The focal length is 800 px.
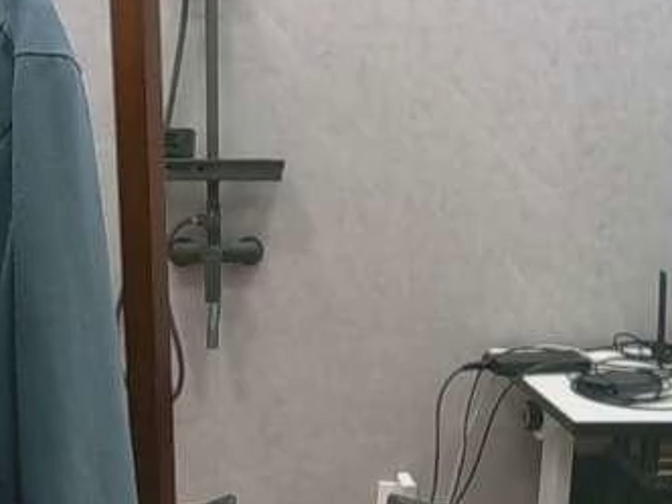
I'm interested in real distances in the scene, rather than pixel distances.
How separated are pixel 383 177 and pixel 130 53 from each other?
0.92 meters

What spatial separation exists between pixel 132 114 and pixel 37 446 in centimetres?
49.9

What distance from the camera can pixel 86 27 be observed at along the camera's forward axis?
1577mm

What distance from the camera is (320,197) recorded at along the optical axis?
1.65 metres

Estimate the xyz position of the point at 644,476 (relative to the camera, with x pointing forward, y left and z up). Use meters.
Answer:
(1.279, -0.493, -0.361)

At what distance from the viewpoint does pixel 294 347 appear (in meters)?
1.67

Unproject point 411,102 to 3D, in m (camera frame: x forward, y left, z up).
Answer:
(1.649, -0.148, 0.295)

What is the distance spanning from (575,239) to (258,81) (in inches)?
28.63

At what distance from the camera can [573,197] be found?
1.69 meters

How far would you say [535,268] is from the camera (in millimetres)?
1700

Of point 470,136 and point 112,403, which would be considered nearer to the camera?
point 112,403

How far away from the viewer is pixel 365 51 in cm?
163.2

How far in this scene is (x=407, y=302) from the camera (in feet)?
5.53

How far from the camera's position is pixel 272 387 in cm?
167.8

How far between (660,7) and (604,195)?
376 mm

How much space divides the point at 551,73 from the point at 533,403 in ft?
2.18

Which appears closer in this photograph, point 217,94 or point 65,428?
point 65,428

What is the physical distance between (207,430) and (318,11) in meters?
0.89

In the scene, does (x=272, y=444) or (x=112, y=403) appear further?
(x=272, y=444)

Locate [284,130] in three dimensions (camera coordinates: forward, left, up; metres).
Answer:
(1.633, 0.107, 0.241)

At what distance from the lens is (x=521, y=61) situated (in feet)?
5.45
